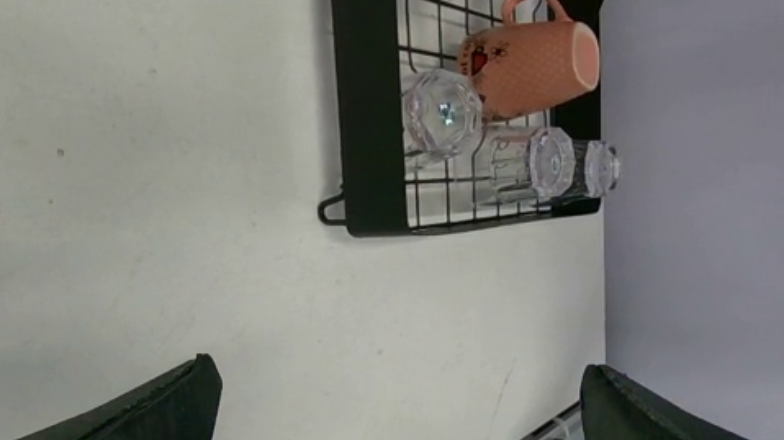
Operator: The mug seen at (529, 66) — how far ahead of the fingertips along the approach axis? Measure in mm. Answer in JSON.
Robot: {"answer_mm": 323}
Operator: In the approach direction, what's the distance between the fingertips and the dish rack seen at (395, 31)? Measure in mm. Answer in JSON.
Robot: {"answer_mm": 252}
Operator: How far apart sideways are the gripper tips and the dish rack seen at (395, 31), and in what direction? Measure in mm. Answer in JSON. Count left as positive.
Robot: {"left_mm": 13}
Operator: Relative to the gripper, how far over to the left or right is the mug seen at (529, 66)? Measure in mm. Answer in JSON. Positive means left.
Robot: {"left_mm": -75}
